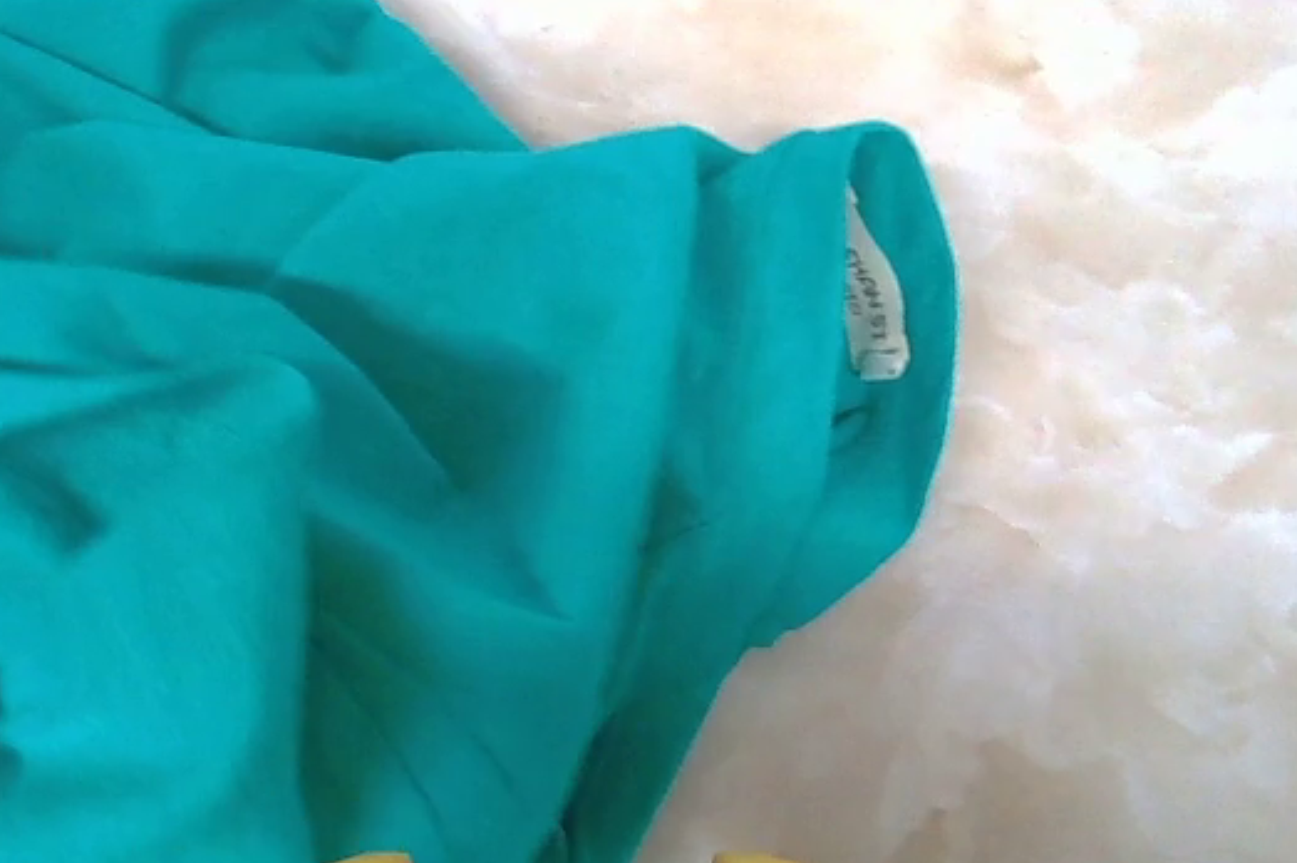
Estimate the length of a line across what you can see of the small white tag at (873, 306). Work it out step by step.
Physical size ≈ 3.2 cm
Opposite edges: (862, 218), (883, 380)
Size in pixels = √((883 - 862)² + (380 - 218)²) = 163 px
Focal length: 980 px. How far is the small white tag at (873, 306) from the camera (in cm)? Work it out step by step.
Distance from the camera = focal length × physical size / size in pixels = 980 × 3.2 / 163 = 19.2 cm
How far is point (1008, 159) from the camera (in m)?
0.230
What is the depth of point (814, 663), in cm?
19.9
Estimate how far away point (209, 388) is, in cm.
12.8
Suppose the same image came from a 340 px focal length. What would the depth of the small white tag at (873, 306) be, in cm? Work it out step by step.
Distance from the camera = focal length × physical size / size in pixels = 340 × 3.2 / 163 = 6.7 cm
